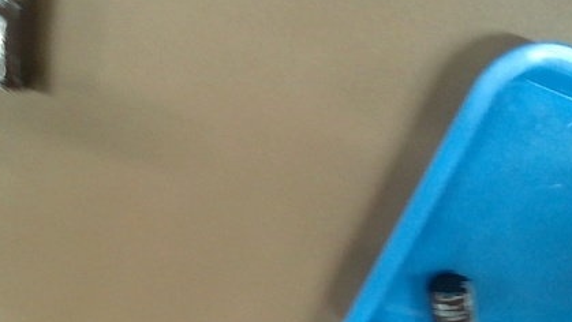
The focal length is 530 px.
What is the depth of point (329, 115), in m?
0.338
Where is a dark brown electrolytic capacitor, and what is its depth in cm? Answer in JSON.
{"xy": [8, 8], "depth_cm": 30.4}
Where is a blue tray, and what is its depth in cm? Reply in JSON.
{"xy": [545, 199], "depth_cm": 34.3}
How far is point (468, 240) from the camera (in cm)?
36.0
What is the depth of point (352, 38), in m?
0.317
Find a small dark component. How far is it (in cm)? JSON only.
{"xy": [451, 298], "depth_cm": 35.1}
